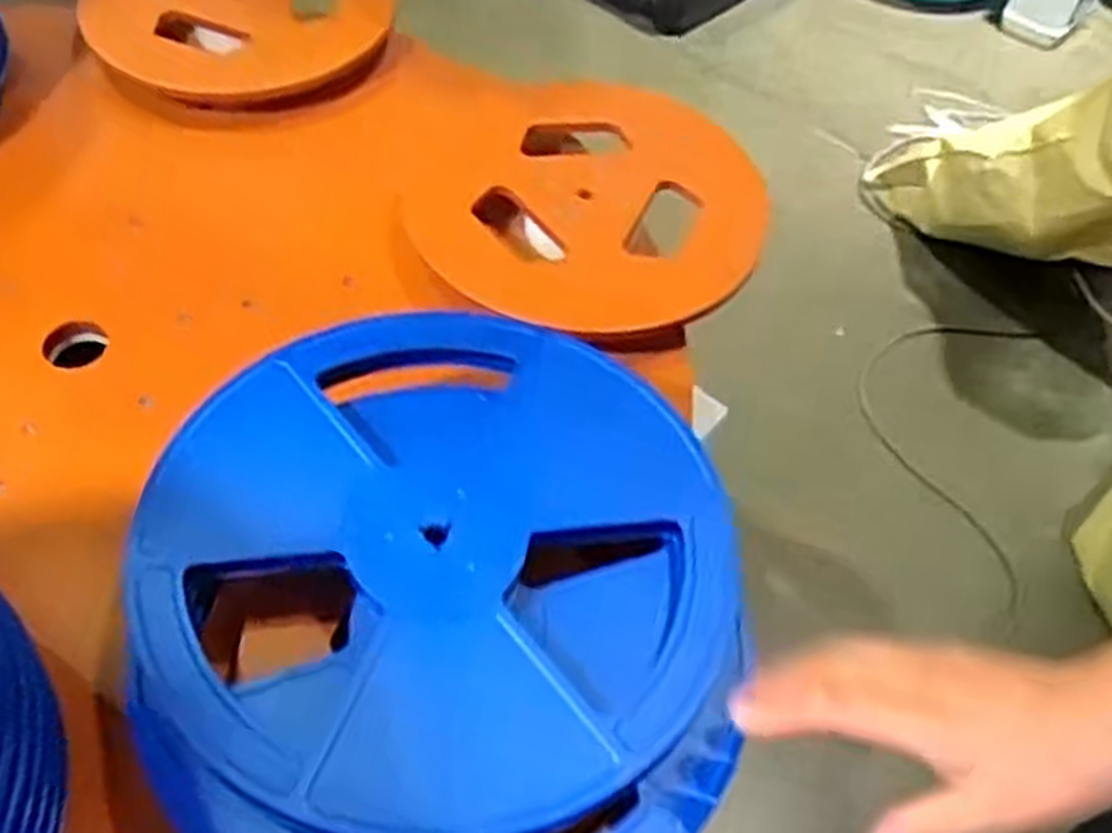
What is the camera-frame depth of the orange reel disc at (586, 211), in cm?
83.0
